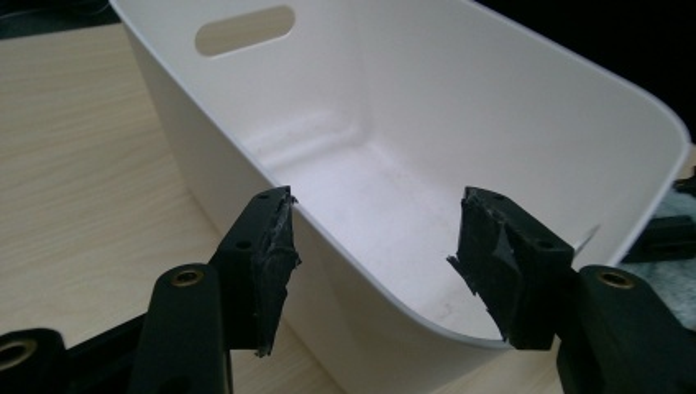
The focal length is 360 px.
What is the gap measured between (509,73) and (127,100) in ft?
1.139

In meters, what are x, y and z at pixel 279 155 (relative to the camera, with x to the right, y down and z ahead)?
(-0.060, -0.037, 0.315)

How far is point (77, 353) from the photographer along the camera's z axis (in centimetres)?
5.9

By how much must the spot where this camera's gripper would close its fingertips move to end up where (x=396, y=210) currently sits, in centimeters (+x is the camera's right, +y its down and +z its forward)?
(3.0, 0.4, 18.1)

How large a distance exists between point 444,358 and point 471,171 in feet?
0.717

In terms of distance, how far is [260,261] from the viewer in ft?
0.239

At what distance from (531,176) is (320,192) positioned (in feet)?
0.528

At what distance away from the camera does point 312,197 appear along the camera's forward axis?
0.293 meters

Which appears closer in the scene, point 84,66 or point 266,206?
point 266,206

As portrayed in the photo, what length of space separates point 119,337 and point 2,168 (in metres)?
0.325

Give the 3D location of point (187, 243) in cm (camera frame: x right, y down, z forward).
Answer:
(-11.7, 3.4, 25.9)

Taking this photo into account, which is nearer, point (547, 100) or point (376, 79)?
point (547, 100)

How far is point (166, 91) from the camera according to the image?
0.599ft

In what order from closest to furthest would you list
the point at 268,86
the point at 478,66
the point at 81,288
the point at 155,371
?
the point at 155,371
the point at 81,288
the point at 478,66
the point at 268,86

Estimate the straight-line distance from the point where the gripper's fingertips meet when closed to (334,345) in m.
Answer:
0.080

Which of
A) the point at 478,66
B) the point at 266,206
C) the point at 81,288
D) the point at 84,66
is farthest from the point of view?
the point at 84,66

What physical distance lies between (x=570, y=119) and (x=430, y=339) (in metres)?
0.213

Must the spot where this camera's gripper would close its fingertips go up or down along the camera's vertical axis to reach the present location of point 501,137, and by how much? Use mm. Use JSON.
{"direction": "up", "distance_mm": 53}

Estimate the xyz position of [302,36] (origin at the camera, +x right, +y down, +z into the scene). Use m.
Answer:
(-0.037, -0.132, 0.293)

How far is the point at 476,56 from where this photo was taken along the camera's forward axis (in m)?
0.261

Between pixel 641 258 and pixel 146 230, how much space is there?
0.327 metres

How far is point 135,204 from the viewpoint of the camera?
276 millimetres

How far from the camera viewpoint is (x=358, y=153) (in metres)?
0.332

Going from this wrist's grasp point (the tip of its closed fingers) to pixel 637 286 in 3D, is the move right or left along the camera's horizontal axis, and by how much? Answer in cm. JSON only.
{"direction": "right", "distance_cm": 4.2}

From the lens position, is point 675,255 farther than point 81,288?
No

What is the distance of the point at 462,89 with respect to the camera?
0.277 meters

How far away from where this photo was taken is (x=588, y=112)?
22.6 cm
